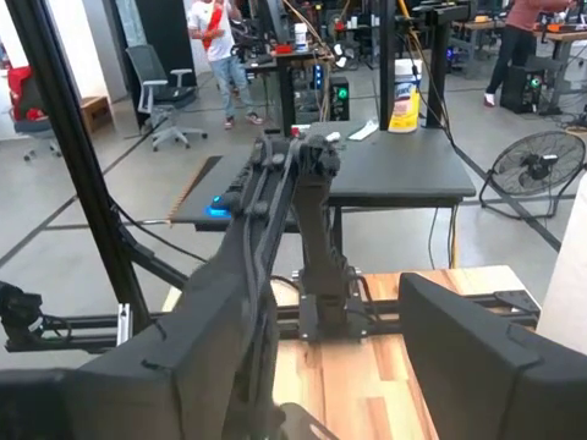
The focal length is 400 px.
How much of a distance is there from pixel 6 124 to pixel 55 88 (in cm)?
566.0

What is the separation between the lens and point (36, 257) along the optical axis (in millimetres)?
2612

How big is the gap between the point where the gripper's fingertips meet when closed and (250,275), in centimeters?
19.5

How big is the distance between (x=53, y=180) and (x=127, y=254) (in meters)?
3.89

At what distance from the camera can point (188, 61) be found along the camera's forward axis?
16.603 ft

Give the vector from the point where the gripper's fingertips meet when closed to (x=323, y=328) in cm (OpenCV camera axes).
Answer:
(4.7, 18.2, 62.7)

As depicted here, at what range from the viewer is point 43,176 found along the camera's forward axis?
3978mm

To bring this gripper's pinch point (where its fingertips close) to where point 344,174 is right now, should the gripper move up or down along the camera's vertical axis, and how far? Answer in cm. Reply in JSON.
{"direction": "up", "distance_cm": 14.0}

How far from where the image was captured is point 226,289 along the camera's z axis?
0.09 meters

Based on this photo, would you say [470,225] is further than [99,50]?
No

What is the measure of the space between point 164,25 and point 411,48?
4.53 metres

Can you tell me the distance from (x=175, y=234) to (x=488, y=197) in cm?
233.6

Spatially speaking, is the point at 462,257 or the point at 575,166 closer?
the point at 462,257

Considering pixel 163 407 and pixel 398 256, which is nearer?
pixel 163 407

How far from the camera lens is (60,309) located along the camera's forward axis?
6.912 ft

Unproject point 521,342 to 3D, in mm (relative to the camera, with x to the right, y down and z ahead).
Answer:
(39, 21, 68)

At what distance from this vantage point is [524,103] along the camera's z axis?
4.70 metres

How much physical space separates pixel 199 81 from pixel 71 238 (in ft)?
13.00

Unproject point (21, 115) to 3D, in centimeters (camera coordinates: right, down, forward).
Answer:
(-312.6, -120.2, 447.0)

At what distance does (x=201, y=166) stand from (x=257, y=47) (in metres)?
1.32

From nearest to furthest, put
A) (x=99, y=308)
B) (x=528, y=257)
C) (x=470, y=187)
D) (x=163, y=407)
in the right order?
(x=163, y=407) → (x=470, y=187) → (x=99, y=308) → (x=528, y=257)

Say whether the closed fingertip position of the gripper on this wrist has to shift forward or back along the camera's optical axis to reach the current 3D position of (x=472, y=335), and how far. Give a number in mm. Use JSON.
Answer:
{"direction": "back", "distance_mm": 36}

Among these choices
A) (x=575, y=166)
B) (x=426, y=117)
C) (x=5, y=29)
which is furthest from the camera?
(x=5, y=29)

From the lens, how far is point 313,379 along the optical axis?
66.2 centimetres

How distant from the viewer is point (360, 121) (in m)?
1.45

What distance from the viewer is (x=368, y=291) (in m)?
0.84

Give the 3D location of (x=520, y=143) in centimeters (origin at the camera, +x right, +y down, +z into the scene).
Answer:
(152.1, -51.3, 267.3)
